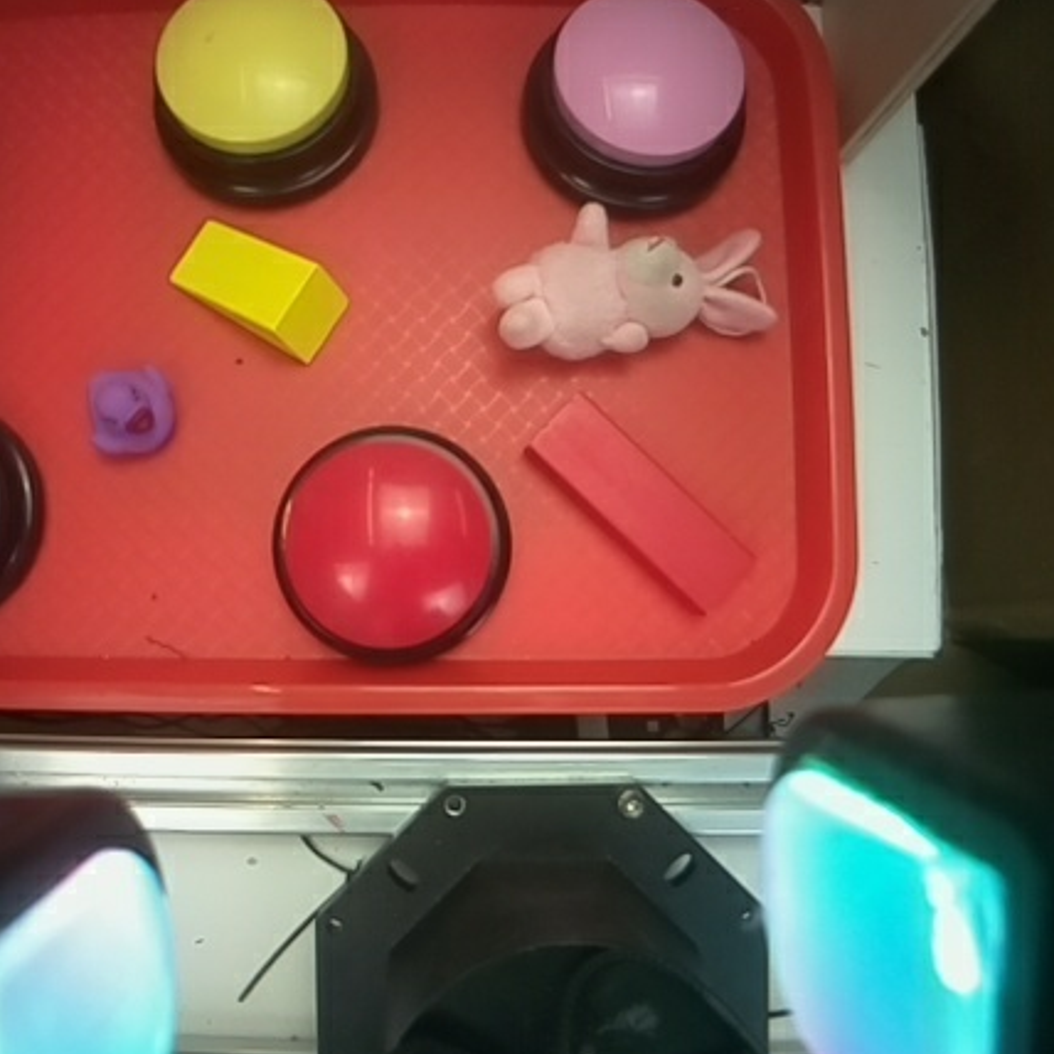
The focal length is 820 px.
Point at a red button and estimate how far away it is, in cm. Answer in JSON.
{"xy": [390, 540], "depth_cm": 27.9}
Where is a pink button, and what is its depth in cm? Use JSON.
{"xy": [643, 84], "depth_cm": 28.8}
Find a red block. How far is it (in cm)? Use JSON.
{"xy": [643, 506], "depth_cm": 30.4}
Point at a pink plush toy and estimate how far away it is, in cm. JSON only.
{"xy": [614, 289], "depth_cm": 30.1}
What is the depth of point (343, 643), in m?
0.291
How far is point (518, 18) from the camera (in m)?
0.329
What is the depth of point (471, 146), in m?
0.326
